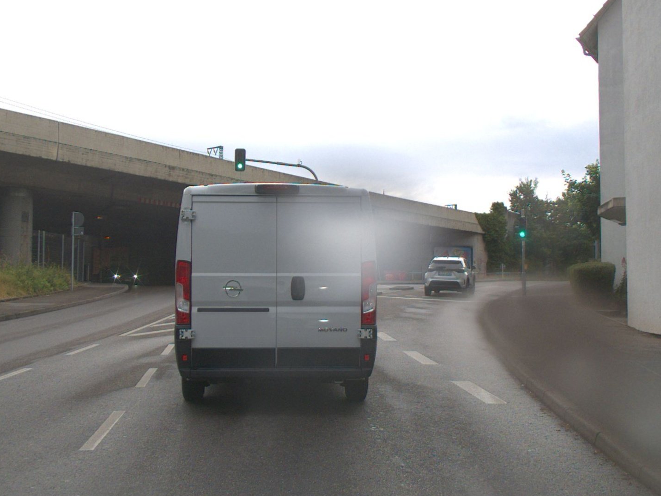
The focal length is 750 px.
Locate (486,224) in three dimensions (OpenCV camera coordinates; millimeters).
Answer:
(15157, -2161, 73365)

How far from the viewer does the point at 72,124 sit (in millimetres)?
34921

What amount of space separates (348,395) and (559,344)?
6.26 meters

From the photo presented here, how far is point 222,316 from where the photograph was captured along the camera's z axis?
715 centimetres

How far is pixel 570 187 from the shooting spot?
34.1 metres

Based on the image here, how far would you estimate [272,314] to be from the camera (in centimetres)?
722

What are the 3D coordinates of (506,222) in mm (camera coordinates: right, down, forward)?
(17375, -2428, 74783)

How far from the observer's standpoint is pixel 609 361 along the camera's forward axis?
406 inches

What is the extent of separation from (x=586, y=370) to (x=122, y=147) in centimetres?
3153

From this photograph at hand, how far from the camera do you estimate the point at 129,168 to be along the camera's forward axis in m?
37.7

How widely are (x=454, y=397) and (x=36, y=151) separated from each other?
29515mm

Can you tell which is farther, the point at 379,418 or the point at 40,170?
the point at 40,170

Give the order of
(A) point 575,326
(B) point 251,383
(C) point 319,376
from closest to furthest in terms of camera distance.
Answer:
(C) point 319,376 < (B) point 251,383 < (A) point 575,326

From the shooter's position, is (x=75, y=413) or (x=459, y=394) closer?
(x=75, y=413)

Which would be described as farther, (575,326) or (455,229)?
(455,229)

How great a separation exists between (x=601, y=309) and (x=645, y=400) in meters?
13.0

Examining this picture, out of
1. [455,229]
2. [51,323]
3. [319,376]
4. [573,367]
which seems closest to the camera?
[319,376]

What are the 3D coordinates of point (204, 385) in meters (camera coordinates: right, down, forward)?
(-1.22, 1.27, 7.16)

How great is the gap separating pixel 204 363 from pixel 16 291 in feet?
65.8

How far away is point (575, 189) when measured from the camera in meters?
34.2

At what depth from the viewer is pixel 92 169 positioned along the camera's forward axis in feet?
122

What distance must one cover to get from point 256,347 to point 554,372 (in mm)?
4317

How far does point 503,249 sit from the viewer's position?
75847mm
